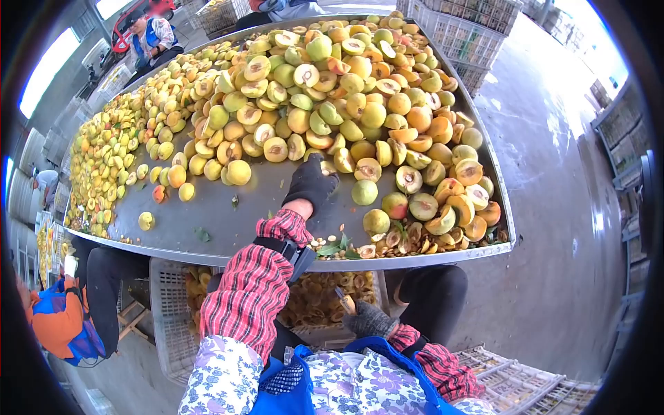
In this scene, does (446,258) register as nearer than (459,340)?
Yes

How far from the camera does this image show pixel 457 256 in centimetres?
36.3

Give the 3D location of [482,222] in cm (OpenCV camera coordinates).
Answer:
(33.8, 4.0, 38.8)

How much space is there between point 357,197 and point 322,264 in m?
0.161

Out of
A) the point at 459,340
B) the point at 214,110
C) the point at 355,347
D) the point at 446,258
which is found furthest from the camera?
the point at 459,340

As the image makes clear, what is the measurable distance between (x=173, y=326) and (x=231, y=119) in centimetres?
83.2

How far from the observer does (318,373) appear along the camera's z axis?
22.4 centimetres

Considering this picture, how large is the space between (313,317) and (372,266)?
13.86 inches

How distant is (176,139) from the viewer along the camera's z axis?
61.2 cm

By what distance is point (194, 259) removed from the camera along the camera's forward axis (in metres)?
0.404

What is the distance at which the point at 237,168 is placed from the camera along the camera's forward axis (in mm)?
463

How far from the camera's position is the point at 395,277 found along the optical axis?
2.621 ft

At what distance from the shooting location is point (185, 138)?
2.037ft

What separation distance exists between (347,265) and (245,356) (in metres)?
0.246

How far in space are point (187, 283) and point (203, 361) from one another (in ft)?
2.538

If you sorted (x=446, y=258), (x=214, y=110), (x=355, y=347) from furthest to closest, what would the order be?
(x=214, y=110), (x=446, y=258), (x=355, y=347)

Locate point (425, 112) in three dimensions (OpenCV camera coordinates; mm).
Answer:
(237, -229, 462)

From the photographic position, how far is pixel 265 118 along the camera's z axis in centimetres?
49.1

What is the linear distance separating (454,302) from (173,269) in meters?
0.995

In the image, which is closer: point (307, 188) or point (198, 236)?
point (307, 188)

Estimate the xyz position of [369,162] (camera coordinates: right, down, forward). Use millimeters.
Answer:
(83, -90, 452)

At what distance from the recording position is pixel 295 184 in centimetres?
38.4

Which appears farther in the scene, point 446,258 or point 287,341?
point 287,341
